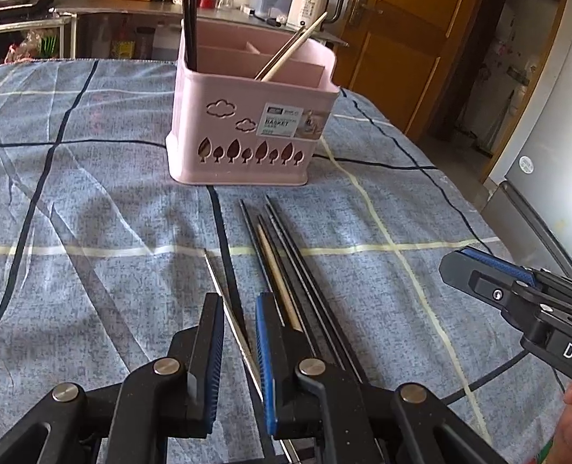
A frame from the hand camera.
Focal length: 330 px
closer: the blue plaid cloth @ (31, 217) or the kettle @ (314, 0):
the blue plaid cloth
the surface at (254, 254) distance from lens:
261 millimeters
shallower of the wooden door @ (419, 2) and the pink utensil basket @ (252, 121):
the pink utensil basket
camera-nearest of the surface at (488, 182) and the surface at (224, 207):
the surface at (224, 207)
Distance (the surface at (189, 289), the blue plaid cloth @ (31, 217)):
146 millimeters
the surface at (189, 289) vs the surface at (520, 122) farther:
the surface at (520, 122)
